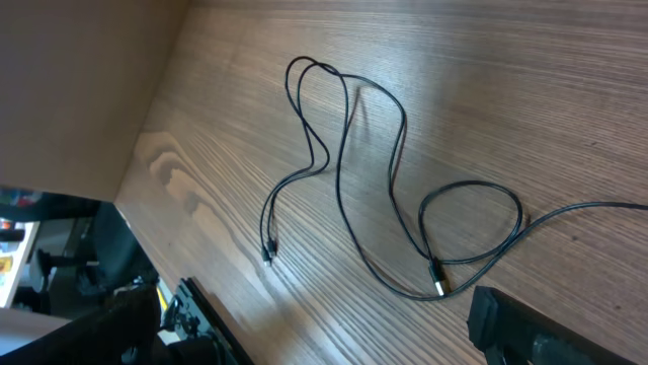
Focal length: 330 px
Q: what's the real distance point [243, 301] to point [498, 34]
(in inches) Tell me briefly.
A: My estimate is 18.2 inches.
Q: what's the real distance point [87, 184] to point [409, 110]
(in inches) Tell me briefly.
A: My estimate is 29.8 inches.
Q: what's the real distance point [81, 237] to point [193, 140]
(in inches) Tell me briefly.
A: My estimate is 75.2 inches.
